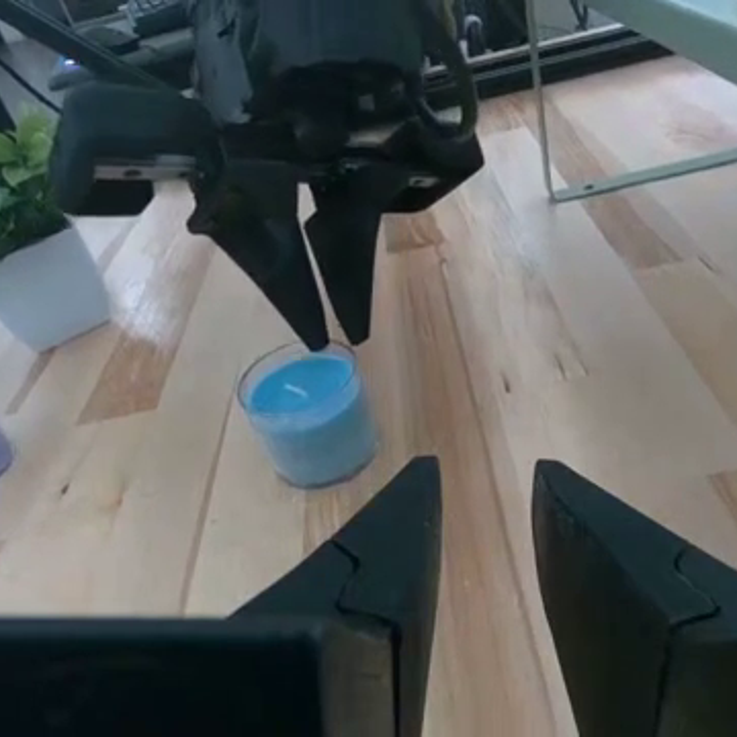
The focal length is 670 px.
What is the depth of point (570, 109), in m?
0.60
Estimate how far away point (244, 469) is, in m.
0.30
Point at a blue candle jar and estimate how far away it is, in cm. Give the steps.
Position in the image: (304, 398)
Edge pixels: (259, 431), (365, 396)
Size in pixels = √((365 - 259)² + (431 - 396)²) = 112 px
True size ≈ 4.5 cm
Distance from the camera = focal length · true size / size in pixels = 670 · 4.5 / 112 = 26.9 cm
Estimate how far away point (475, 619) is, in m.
0.22
